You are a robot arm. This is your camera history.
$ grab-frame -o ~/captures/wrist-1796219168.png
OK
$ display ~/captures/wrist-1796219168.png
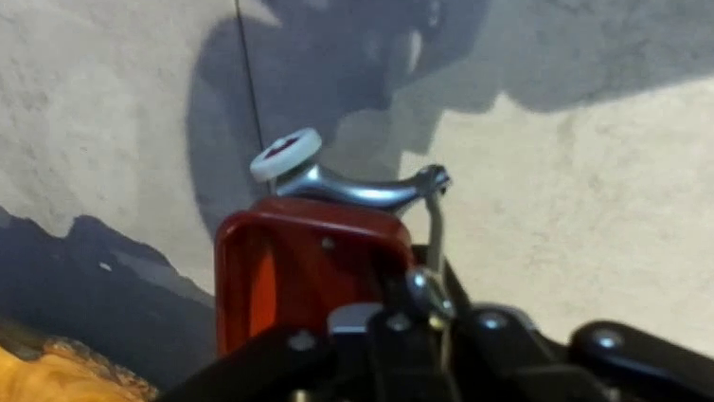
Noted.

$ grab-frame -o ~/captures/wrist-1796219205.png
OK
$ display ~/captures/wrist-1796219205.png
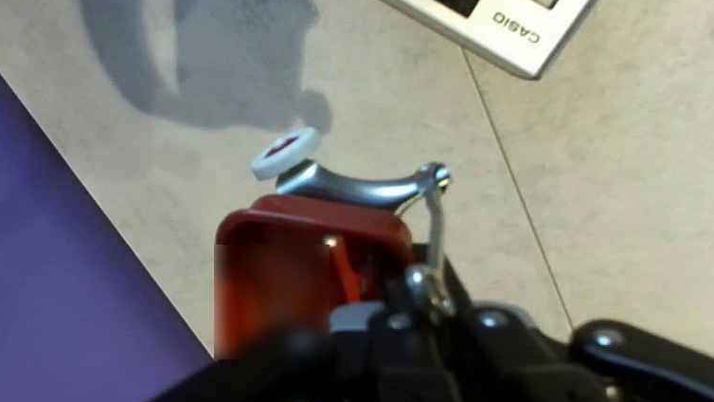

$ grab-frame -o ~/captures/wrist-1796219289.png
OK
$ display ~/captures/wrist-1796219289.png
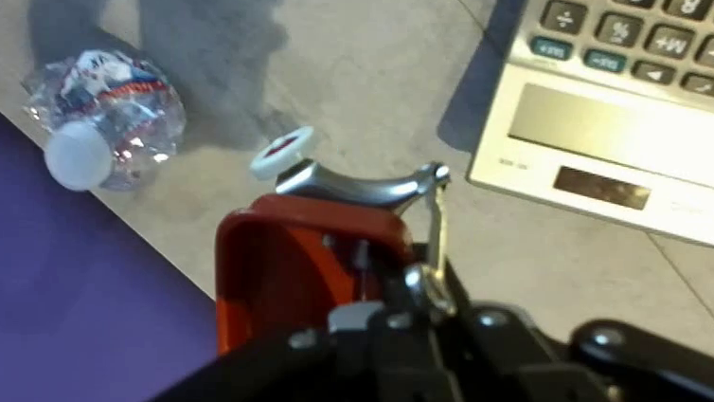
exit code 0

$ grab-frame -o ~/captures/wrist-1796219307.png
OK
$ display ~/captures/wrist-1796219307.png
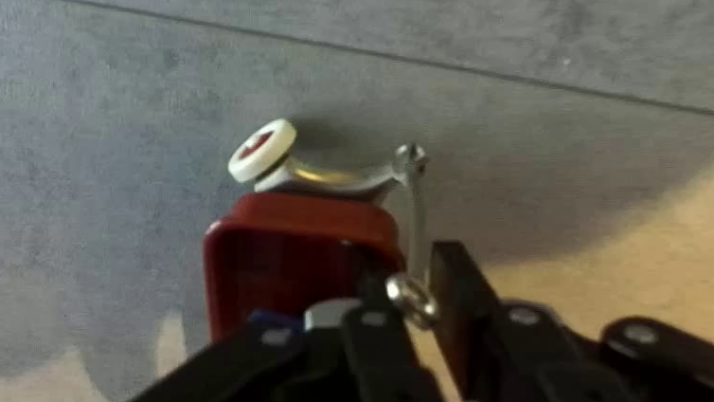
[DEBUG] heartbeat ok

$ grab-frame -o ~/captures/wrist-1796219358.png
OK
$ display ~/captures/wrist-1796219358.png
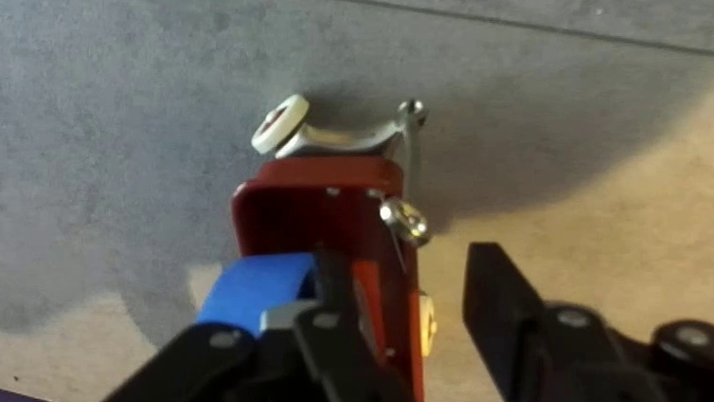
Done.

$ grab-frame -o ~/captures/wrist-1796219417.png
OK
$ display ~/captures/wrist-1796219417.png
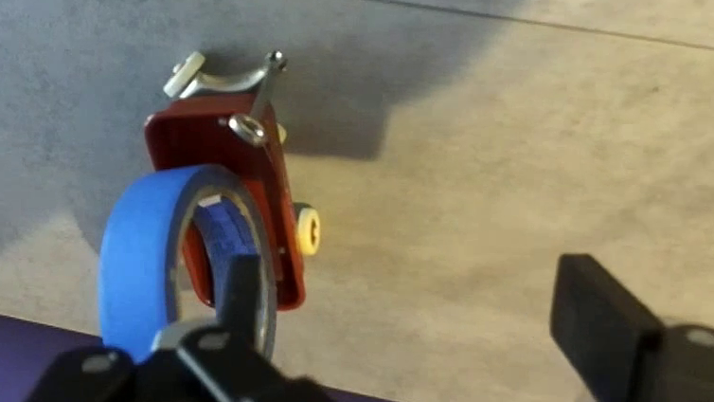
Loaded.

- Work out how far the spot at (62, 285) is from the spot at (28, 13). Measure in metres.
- approx. 0.161m
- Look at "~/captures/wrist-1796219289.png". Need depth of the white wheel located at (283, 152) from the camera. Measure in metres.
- approx. 0.174m
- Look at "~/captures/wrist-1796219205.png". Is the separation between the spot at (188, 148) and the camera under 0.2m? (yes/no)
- no
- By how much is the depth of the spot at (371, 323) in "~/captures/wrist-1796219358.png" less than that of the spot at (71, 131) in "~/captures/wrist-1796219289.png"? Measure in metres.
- 0.106m
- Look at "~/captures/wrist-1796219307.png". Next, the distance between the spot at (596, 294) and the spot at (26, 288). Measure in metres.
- approx. 0.196m
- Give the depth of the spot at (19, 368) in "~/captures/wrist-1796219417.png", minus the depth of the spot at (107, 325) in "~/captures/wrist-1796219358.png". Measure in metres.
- 0.104m
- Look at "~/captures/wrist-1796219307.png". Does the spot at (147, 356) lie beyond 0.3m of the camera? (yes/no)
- no
